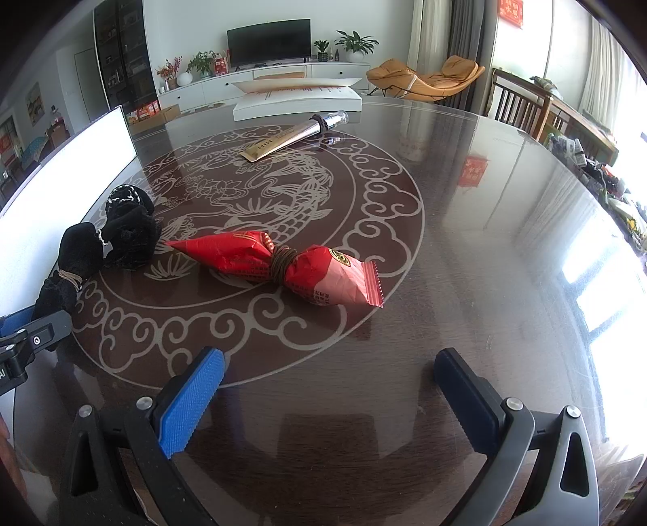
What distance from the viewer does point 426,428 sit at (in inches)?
3.59

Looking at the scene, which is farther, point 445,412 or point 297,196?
point 297,196

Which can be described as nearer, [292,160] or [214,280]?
[214,280]

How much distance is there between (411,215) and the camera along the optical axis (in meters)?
0.173

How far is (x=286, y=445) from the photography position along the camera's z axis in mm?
88

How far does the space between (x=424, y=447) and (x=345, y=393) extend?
0.153 feet

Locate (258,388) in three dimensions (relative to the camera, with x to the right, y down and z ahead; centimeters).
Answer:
(-3.2, 5.2, 10.4)

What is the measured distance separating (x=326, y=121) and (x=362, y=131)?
0.050 meters

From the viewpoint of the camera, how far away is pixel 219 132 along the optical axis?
0.293m

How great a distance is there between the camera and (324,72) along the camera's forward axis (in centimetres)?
201.0

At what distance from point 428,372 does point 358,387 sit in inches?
1.39

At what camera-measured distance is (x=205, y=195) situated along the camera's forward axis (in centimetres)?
19.3

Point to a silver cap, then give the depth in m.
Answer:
(336, 119), 0.255 m

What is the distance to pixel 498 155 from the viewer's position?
0.269m

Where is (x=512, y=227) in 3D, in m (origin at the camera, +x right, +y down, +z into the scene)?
(0.165, -0.043, 0.173)

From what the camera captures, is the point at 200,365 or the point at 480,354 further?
the point at 480,354

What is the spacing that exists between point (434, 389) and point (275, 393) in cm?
7.4

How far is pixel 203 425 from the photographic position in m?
0.091
